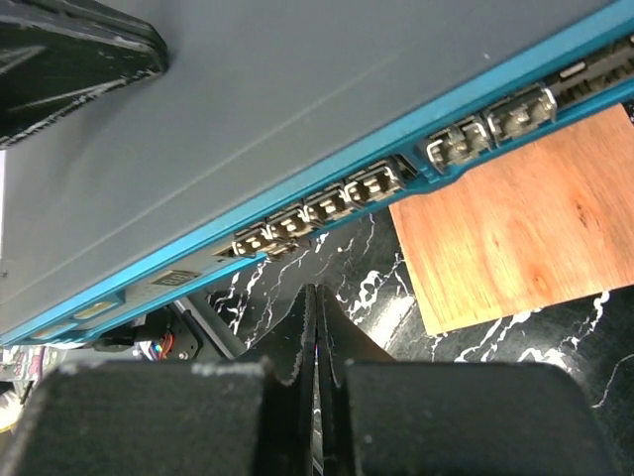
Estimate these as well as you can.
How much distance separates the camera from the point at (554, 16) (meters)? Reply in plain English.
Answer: The depth of the point at (554, 16) is 0.077 m.
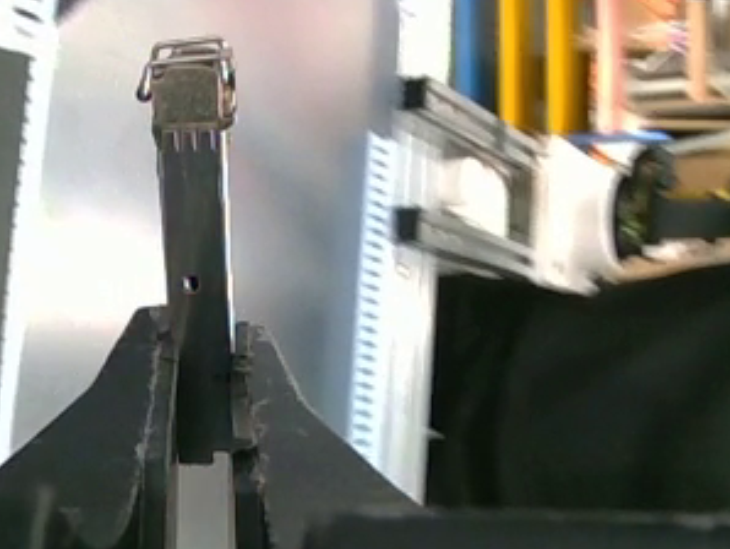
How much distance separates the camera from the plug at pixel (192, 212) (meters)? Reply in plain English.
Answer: The depth of the plug at pixel (192, 212) is 0.118 m.
